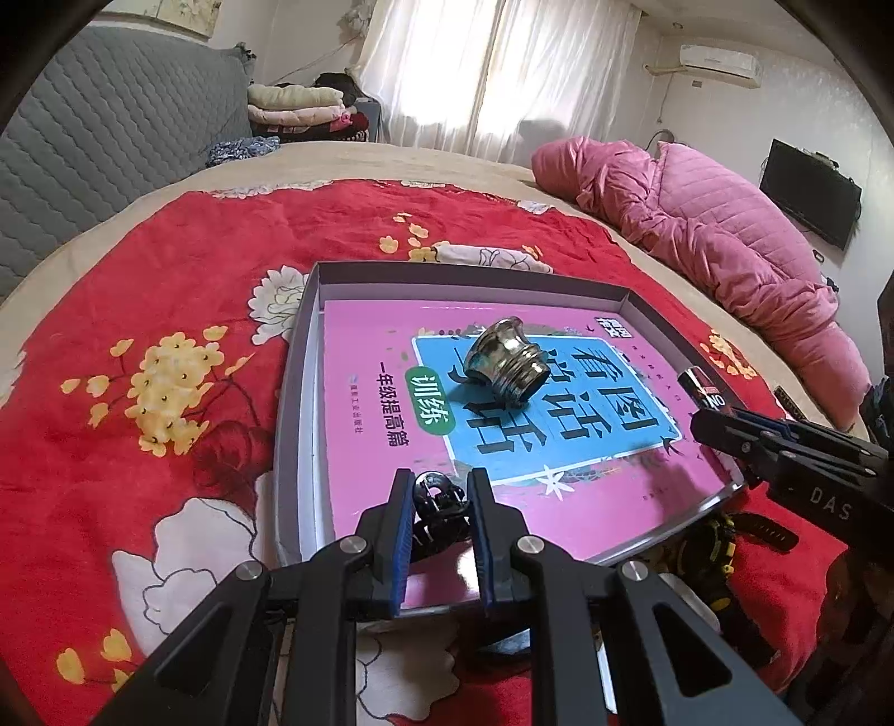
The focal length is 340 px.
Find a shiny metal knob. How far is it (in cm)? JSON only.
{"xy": [506, 363], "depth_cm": 16.1}
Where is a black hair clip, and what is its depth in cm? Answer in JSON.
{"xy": [439, 503], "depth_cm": 11.1}
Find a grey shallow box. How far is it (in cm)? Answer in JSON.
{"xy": [291, 391], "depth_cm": 13.7}
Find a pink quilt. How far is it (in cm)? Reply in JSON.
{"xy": [699, 235], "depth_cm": 56.7}
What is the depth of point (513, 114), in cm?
203.0
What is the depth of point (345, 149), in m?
1.024
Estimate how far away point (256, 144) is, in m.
0.893
